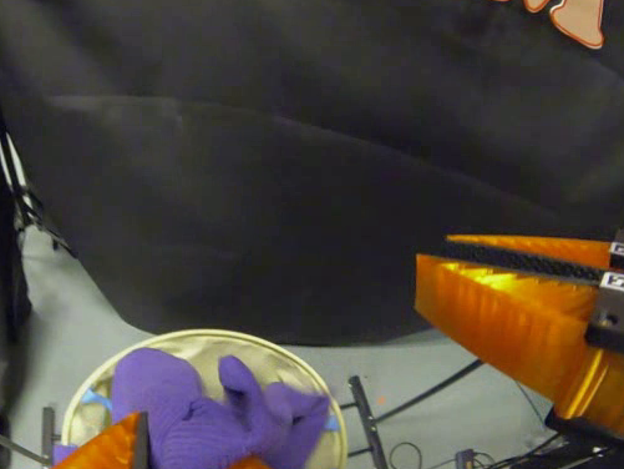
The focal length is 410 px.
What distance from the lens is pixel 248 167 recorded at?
571mm

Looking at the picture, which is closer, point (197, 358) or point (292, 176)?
point (197, 358)

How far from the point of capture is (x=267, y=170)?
57.9 cm

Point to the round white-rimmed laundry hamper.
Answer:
(237, 339)

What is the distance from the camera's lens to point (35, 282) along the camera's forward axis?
2.400ft

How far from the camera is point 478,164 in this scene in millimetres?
640

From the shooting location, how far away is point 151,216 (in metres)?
0.596

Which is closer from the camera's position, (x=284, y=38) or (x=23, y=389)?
(x=284, y=38)

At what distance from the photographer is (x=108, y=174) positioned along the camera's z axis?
52.9 centimetres

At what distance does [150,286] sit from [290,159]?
394 millimetres

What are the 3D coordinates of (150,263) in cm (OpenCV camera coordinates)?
(-28.9, 6.1, 67.1)

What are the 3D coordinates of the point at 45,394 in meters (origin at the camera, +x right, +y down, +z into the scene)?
(-0.485, 0.366, 0.584)

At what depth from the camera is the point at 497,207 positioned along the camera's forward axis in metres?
0.718

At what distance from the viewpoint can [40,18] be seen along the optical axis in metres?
0.351

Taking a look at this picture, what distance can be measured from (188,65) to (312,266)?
17.73 inches

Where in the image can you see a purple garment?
(197, 425)

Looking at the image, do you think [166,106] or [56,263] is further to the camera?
[56,263]

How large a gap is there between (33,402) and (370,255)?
724 millimetres

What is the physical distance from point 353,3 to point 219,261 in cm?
52.2
